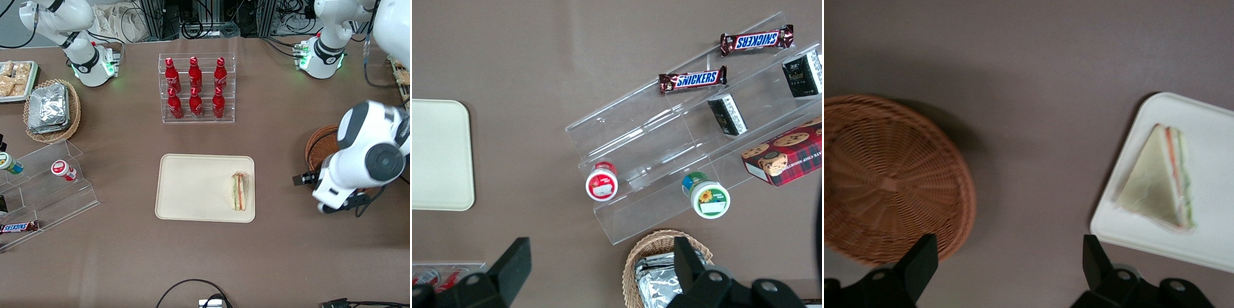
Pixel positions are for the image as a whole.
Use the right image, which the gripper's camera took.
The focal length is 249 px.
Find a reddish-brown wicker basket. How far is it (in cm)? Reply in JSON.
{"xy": [888, 180], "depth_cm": 41.0}
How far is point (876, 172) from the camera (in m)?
0.406
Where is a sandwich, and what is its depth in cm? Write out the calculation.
Position in the image: (1157, 183)
Opposite edges: (1152, 219), (1185, 144)
Size in the image = √((1185 − 1152)² + (219 − 144)²) = 82 px
Actual size ≈ 13.9 cm
Distance = focal length × actual size / size in the image = 249 × 13.9 / 82 = 42.2 cm
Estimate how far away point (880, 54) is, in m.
0.352
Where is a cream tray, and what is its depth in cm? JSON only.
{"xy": [1208, 224], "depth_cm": 43.7}
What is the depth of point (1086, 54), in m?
0.347
